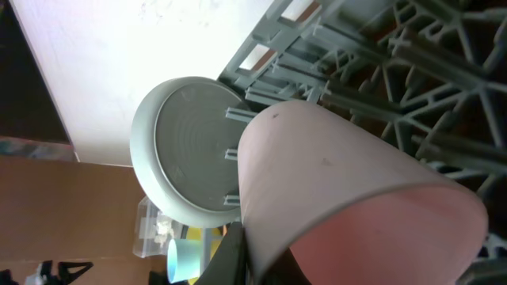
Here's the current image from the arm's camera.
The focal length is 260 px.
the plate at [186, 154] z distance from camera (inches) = 10.6
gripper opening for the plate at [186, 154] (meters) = 0.100
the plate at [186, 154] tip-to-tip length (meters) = 0.163
